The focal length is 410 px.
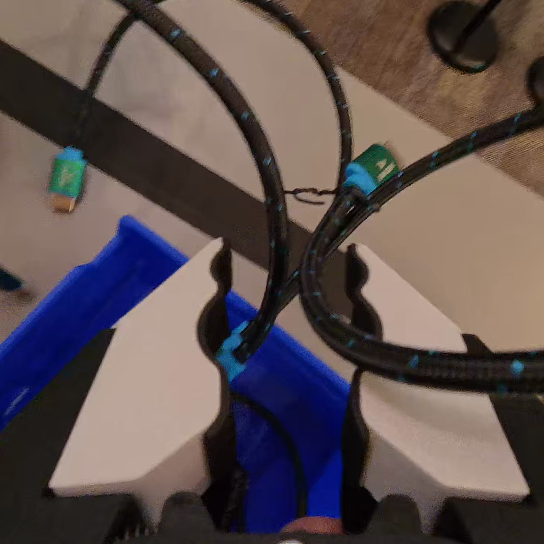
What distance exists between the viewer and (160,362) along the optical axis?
8.4 cm

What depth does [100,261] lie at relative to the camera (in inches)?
8.43

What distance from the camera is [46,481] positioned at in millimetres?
63

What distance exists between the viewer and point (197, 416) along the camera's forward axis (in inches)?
2.85

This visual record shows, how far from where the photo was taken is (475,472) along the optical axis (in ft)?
0.204

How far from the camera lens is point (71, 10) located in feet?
1.093

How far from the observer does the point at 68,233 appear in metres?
0.301

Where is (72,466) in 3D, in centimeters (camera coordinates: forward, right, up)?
(6.5, -3.1, -3.1)

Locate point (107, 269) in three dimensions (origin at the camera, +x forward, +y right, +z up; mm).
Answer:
(232, -90, 1)

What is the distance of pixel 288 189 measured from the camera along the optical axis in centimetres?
33.5

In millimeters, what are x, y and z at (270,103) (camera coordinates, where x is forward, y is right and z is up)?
(347, 0, 139)

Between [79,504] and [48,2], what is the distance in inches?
15.30

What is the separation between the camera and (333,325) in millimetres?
87
